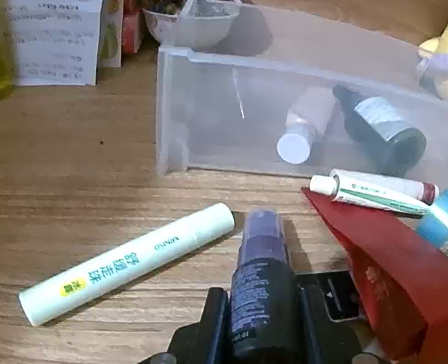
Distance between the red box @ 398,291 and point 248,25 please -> 0.263 meters
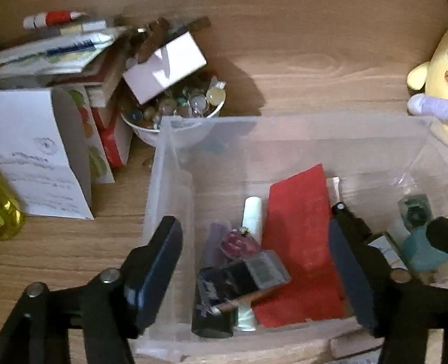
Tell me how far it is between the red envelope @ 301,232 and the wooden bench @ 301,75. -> 0.221 meters
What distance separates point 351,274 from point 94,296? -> 0.083 meters
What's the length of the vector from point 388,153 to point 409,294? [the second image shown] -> 0.221 meters
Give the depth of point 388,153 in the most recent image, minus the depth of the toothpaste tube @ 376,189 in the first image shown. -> 0.055 meters
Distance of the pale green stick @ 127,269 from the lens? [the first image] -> 0.136 meters
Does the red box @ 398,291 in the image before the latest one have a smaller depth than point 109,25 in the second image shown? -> Yep
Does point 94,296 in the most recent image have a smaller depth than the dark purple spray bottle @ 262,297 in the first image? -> Yep
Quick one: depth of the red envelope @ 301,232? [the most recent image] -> 0.189 meters
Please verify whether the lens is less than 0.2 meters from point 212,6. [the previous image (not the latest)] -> Nope
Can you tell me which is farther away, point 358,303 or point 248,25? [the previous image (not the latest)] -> Point 248,25
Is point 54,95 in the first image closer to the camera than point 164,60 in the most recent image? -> Nope
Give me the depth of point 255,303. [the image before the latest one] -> 0.099 meters
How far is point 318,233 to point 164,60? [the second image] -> 0.187 meters
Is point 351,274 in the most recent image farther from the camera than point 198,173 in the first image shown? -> Nope
